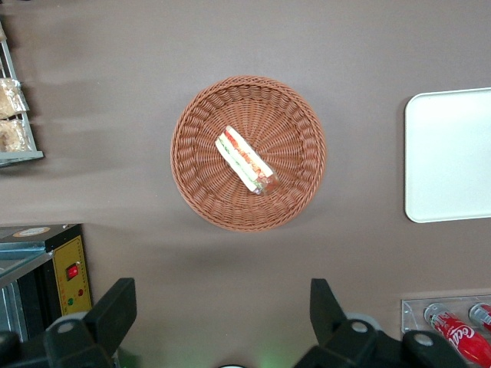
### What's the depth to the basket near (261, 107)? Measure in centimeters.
The camera is 59.0 centimeters from the basket near (261, 107).

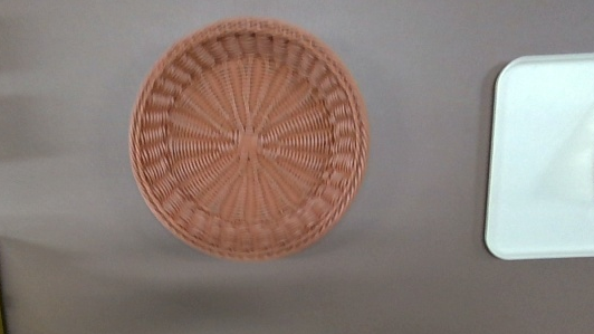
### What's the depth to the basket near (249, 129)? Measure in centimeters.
The camera is 57.0 centimeters from the basket near (249, 129).

